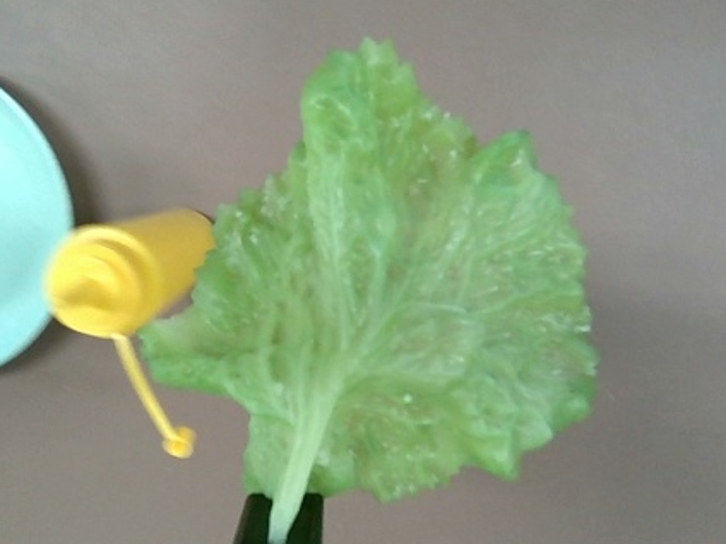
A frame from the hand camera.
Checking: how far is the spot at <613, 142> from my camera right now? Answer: About 40.0 centimeters
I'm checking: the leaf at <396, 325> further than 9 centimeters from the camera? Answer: Yes
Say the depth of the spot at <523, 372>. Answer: About 16.7 centimeters
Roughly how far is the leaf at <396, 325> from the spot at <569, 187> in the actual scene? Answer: About 27.8 centimeters
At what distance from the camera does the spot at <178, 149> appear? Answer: About 39.6 centimeters
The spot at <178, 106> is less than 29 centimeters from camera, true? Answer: No
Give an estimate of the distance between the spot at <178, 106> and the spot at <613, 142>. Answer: About 25.8 centimeters
